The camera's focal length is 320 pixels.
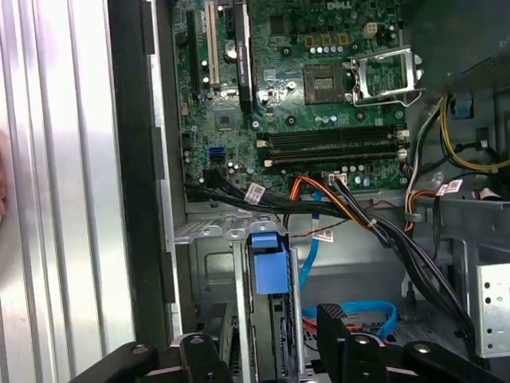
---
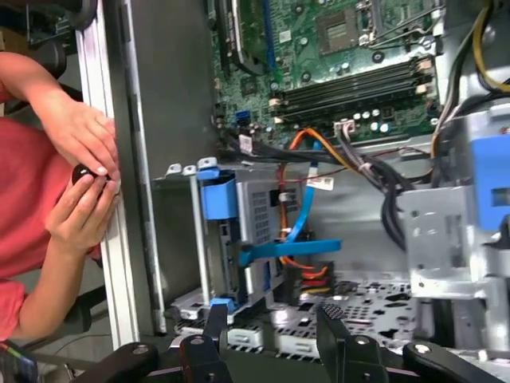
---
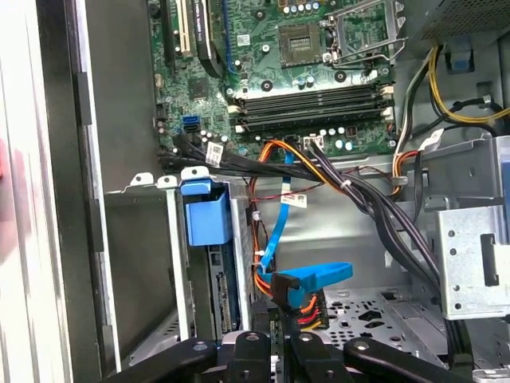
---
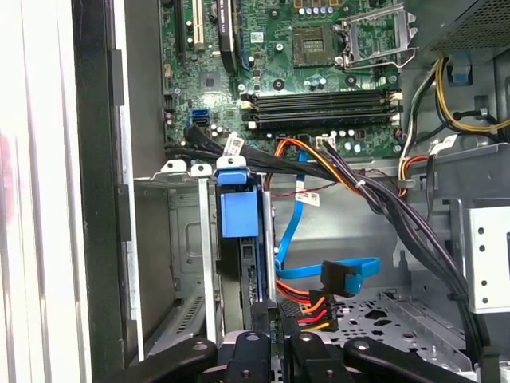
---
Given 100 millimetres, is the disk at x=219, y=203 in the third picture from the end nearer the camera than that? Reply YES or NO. NO.
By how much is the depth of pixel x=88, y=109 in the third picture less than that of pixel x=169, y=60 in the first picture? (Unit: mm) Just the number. 137
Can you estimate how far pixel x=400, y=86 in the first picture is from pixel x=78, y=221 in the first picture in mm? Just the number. 391
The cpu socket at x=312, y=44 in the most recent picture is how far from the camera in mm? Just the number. 329
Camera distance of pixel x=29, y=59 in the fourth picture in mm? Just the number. 352
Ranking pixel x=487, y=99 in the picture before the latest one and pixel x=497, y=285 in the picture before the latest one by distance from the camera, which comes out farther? pixel x=487, y=99 in the picture before the latest one
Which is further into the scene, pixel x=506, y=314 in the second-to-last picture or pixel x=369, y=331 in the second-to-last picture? pixel x=369, y=331 in the second-to-last picture
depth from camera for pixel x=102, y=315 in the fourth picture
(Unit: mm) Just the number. 171
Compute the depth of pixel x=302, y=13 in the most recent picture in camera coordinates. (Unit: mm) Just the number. 324
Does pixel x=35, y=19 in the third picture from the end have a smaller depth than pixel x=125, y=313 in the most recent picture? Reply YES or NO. NO.
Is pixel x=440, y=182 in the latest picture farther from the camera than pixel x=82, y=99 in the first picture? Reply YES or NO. NO.
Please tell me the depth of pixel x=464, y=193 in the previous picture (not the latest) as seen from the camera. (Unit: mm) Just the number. 206
